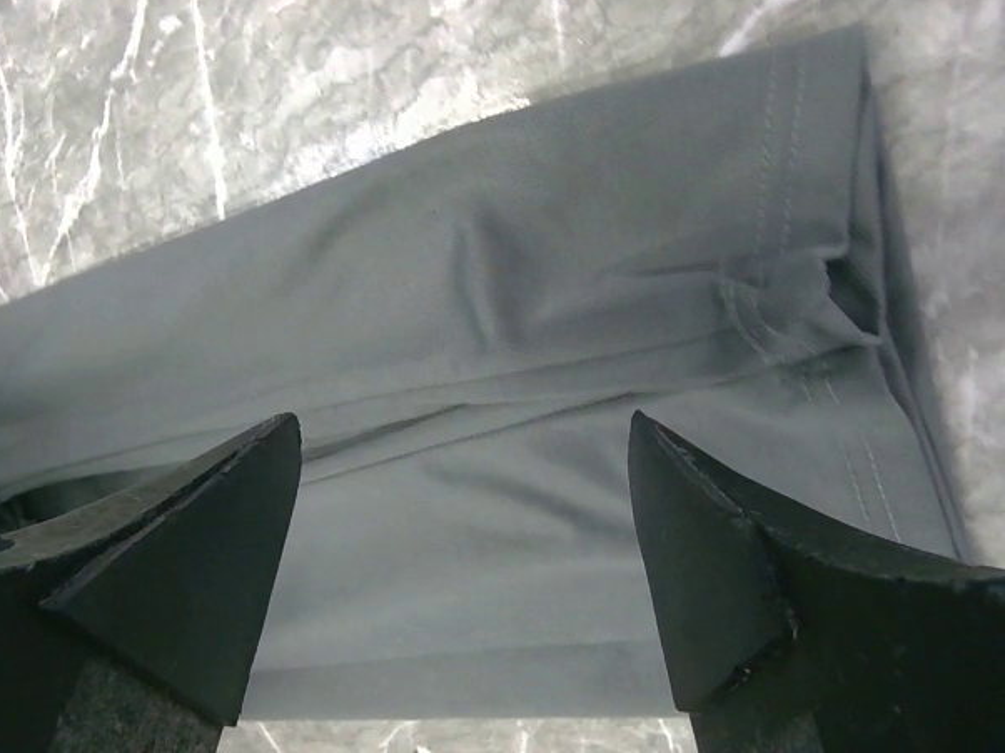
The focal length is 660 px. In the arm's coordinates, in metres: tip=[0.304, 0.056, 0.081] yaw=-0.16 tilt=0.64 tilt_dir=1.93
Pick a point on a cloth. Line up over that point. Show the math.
Cloth: pixel (673, 247)
Spot straight below the gripper: (546, 339)
Gap right in the picture ≈ 0.036 m
Gap up in the picture ≈ 0.032 m
Picture right, in the arm's axes = (cos(yaw), sin(yaw)) = (cos(-0.16), sin(-0.16)) = (0.987, -0.159)
Picture up, in the arm's axes = (-sin(yaw), cos(yaw)) = (0.159, 0.987)
Move = gap right × picture right + gap up × picture up = 0.036 × (0.987, -0.159) + 0.032 × (0.159, 0.987) = (0.041, 0.026) m
New position = tip + move = (0.304, 0.056) + (0.041, 0.026) = (0.345, 0.082) m
Length of the move = √(0.041² + 0.026²) = 0.049 m
Lined up before the move (within 0.02 m)? 0.049 ≥ 0.02, so no
